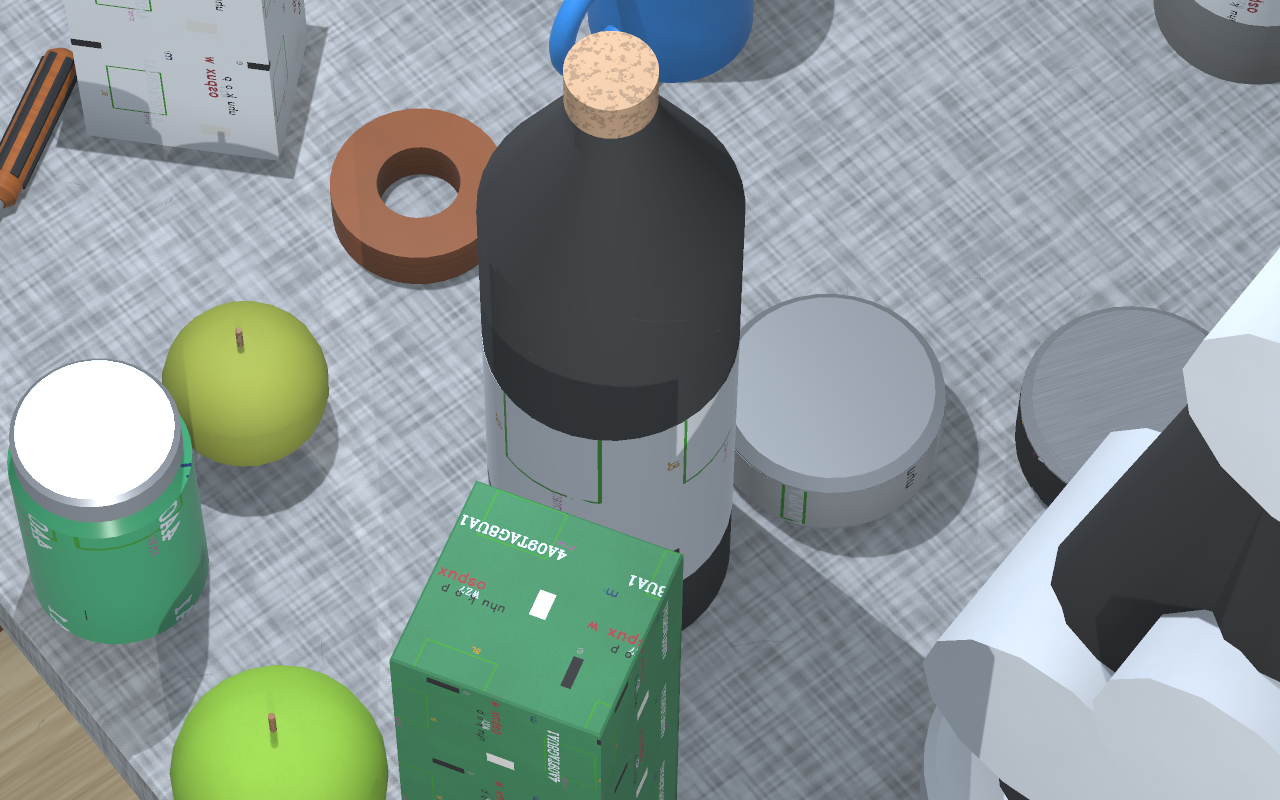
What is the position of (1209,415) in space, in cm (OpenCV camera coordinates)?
(16.0, 0.4, 132.7)

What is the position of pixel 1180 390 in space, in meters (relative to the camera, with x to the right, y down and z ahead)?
(0.199, -0.003, 1.737)

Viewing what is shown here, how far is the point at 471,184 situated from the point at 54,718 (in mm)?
981

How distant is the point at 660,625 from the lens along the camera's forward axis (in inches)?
59.04

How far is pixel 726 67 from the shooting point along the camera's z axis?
1.850m

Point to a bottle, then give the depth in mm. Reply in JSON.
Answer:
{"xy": [616, 311], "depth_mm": 1518}

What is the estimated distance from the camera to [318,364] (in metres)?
1.733

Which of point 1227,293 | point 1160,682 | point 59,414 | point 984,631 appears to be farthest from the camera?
point 1227,293

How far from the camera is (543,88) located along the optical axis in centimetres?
184.5

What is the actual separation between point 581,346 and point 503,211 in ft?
0.169

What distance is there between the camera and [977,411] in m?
1.773

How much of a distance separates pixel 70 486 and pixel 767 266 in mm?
310

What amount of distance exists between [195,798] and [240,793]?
0.019 meters

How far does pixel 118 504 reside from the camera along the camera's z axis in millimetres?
1633

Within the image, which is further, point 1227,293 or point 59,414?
point 1227,293

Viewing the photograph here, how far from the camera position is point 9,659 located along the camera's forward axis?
272.4 cm

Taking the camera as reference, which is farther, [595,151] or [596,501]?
[596,501]

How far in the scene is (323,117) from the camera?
1.837 metres
